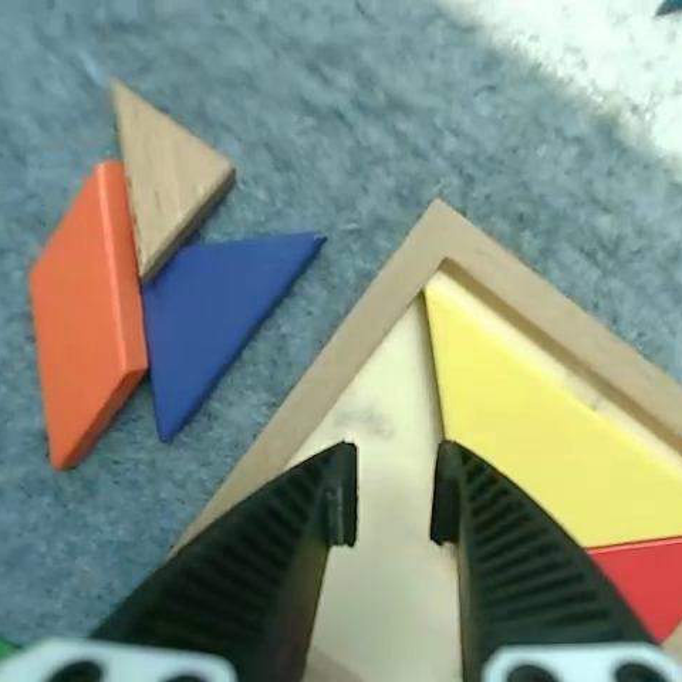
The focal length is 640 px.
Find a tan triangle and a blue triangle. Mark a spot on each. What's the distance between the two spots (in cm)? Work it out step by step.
Tan triangle: at (178, 176), depth ~ 14.9 cm
Blue triangle: at (216, 291), depth ~ 15.2 cm
Difference across the image ~ 2.8 cm
Depth difference = 15.2 - 14.9 = 0.3 cm
Total distance = sqrt(difference across the image**2 + depth difference**2) = sqrt(2.8**2 + 0.3**2) = 2.8 cm
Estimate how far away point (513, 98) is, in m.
0.152
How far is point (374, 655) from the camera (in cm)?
16.5
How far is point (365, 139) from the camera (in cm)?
15.5
